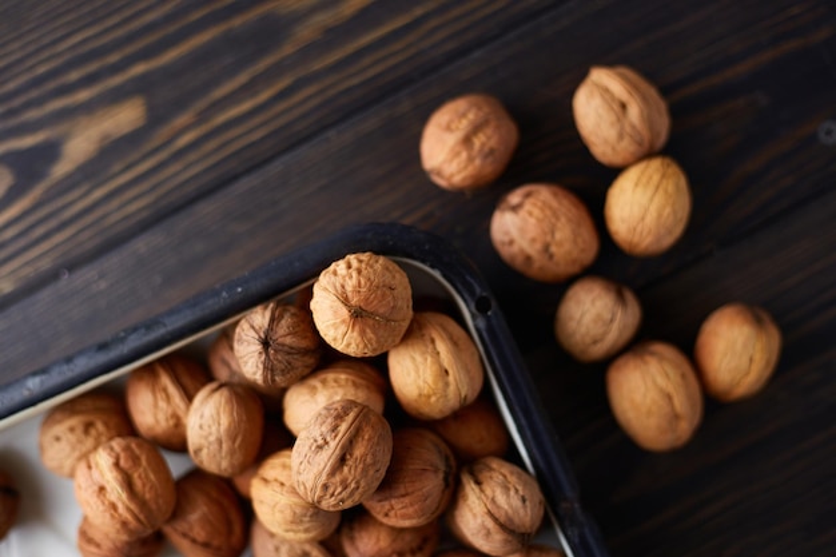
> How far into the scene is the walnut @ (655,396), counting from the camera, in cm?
Its depth is about 53.9 cm.
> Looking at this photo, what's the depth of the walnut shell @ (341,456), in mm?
Looks like 455 mm.
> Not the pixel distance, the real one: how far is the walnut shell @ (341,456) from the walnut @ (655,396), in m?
Estimated: 0.145 m.
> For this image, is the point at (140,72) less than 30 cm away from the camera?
No
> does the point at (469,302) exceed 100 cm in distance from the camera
No
